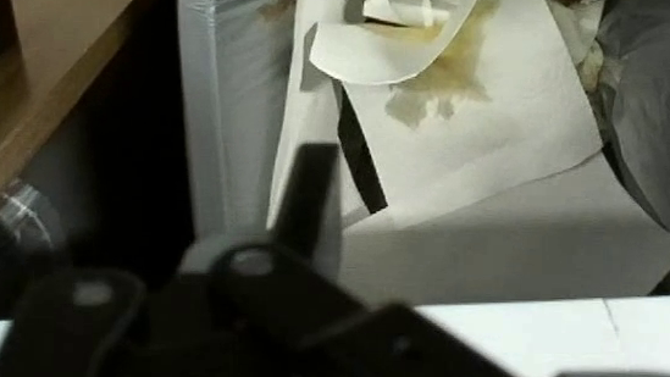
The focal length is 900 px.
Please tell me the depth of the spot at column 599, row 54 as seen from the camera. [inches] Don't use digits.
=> Twenty-eight inches
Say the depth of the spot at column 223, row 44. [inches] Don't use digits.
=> Twenty inches
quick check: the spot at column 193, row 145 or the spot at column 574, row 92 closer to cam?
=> The spot at column 193, row 145
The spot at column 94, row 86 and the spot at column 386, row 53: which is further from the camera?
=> The spot at column 386, row 53
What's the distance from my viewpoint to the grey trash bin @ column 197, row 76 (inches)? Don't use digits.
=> Twenty-one inches
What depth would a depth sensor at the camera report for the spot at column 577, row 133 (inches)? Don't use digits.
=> Twenty-seven inches
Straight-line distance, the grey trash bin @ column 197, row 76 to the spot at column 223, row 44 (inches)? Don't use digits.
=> One inch
